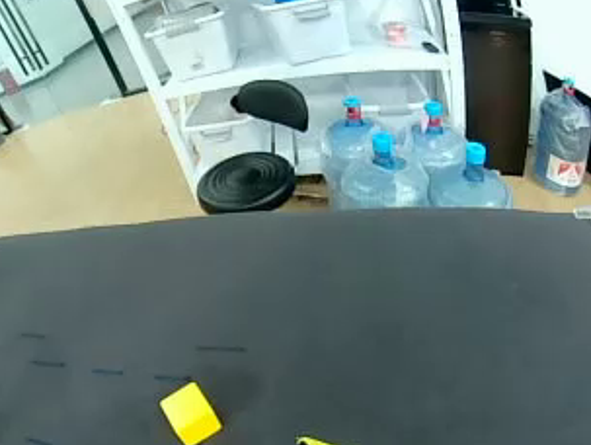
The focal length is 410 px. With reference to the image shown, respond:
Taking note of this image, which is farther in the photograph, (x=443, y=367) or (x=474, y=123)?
(x=474, y=123)

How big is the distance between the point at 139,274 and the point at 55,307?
0.11m

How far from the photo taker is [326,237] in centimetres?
42.1

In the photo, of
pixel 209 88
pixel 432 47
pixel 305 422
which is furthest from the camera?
pixel 209 88

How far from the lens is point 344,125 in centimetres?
136.9

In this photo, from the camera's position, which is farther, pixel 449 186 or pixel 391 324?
pixel 449 186

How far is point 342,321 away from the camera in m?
0.34

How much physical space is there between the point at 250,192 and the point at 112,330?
2.921 ft

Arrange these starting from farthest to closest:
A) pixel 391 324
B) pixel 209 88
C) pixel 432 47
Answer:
pixel 209 88 → pixel 432 47 → pixel 391 324

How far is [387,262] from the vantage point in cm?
38.3

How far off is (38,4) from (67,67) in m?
0.70

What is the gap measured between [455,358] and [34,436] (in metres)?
0.36

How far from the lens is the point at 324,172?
54.79 inches

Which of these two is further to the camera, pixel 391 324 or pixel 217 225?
pixel 217 225

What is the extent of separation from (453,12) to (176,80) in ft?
3.46

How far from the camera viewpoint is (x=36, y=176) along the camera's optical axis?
8.353 feet

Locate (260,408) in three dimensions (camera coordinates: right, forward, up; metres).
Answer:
(-0.021, 0.282, -0.136)

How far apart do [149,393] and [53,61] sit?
3929 mm

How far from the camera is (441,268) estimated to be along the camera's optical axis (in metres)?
0.37

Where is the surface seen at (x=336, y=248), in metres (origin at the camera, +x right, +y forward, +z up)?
(0.041, 0.407, -0.025)

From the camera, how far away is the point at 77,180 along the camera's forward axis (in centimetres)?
231.5

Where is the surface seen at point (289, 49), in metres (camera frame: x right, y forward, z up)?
(0.018, 1.334, 0.588)

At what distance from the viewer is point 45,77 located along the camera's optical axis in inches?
130.25
